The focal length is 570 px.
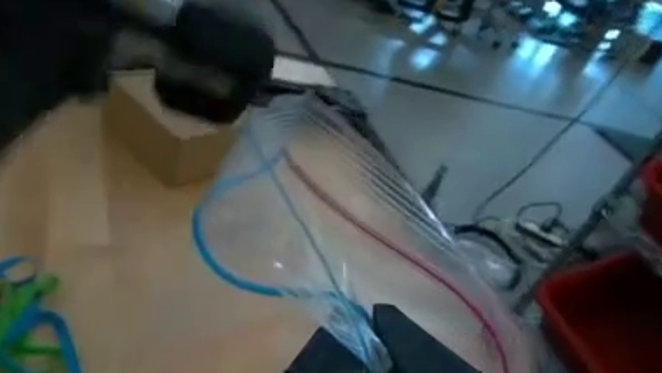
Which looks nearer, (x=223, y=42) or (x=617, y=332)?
(x=223, y=42)

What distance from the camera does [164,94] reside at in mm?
252

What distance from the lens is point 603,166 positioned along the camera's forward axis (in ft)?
11.225

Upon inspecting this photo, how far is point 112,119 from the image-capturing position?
51.5 centimetres

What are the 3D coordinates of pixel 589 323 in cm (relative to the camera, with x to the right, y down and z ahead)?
(59.9, 31.9, 131.5)

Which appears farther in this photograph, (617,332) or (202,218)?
(617,332)

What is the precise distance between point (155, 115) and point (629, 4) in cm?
517.7

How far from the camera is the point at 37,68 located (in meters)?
0.194

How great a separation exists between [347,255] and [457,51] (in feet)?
12.797

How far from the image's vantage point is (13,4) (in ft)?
0.622

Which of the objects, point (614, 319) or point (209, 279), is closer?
point (209, 279)

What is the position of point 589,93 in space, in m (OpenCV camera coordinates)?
(2.009, -0.718, 4.553)

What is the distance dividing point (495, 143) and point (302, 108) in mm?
2535

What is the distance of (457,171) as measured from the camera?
8.563 ft

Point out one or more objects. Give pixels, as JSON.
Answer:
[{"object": "clear plastic bag", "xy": [337, 237]}]

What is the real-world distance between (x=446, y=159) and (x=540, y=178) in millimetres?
574

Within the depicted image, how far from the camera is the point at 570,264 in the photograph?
134.2 centimetres

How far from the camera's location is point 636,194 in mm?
1173
